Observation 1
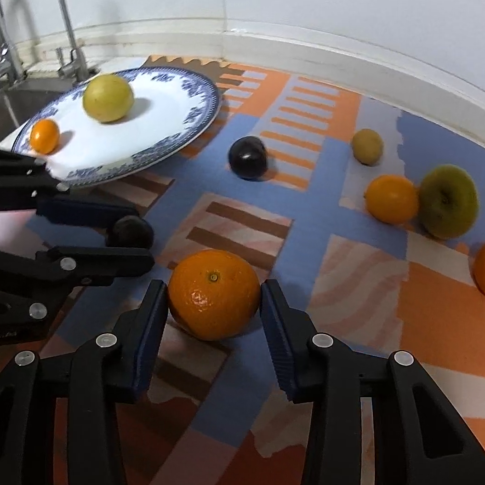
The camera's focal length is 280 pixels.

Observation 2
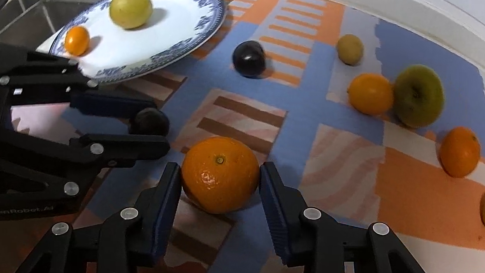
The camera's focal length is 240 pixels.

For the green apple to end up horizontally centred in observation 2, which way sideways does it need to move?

Left

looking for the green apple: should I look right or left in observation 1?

Right

